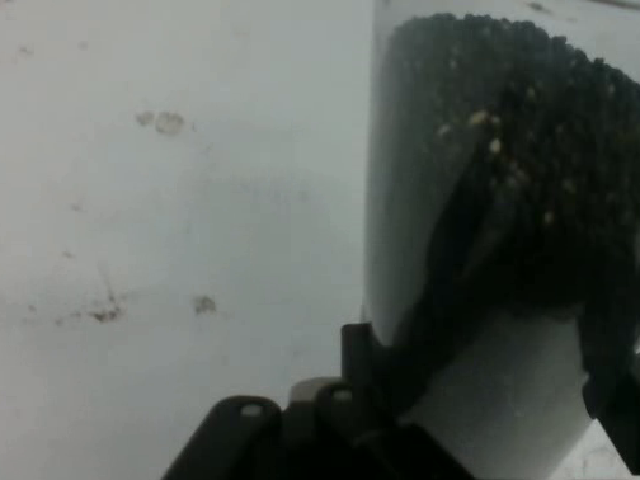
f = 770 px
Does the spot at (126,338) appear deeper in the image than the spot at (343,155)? No.
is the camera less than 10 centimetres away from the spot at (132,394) No.
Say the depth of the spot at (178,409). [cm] 26.6 centimetres.
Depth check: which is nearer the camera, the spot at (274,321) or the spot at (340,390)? The spot at (340,390).
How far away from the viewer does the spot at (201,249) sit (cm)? 30.3 centimetres.
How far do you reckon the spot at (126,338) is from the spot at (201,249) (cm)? 4.5 centimetres.
